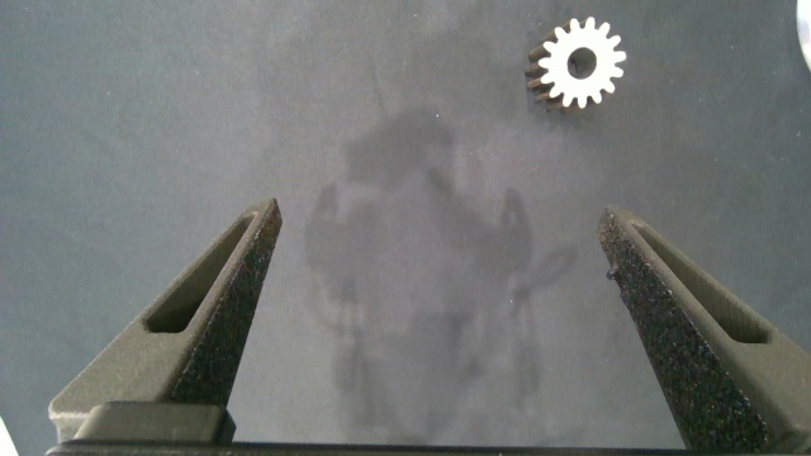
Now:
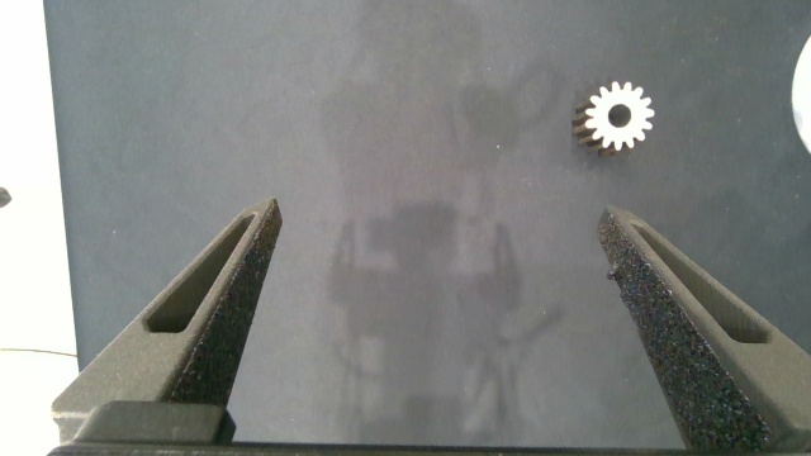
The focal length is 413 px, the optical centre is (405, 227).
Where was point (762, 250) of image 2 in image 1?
[756, 202]
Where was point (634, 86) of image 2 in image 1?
[598, 22]
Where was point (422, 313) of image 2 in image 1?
[374, 317]
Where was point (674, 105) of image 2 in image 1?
[650, 36]
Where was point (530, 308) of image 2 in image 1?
[495, 297]
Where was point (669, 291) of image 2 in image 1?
on the gripper
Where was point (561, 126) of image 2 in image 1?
[513, 79]
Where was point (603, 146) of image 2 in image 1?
[564, 104]
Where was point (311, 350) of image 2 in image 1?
[257, 369]
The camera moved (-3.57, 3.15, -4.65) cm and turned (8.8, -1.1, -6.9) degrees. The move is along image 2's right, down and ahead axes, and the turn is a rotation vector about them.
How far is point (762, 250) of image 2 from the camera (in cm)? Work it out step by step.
Same point in image 1: (756, 202)
Lens distortion: small
Without the rotation = (756, 202) rotated by (-8.8, 1.1, 6.9) degrees = (770, 310)
Disparity in y = 310 - 250 = 60 px
Pixels from centre = 310 - 227 = 83 px
Depth = (focal length × move down - pixels from centre × move ahead) / disparity = (413 × 3.15 - 83 × (-4.65)) / 60 = (1300.95 - (-385.95)) / 60 = 1686.9 / 60 = 28.1 cm
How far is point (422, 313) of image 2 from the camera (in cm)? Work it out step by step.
Same point in image 1: (374, 317)
Lens distortion: small
Without the rotation = (374, 317) rotated by (-8.8, 1.1, 6.9) degrees = (366, 382)
Disparity in y = 382 - 313 = 69 px
Pixels from centre = 382 - 227 = 155 px
Depth = (focal length × move down - pixels from centre × move ahead) / disparity = (413 × 3.15 - 155 × (-4.65)) / 69 = (1300.95 - (-720.75)) / 69 = 2021.7 / 69 = 29.3 cm
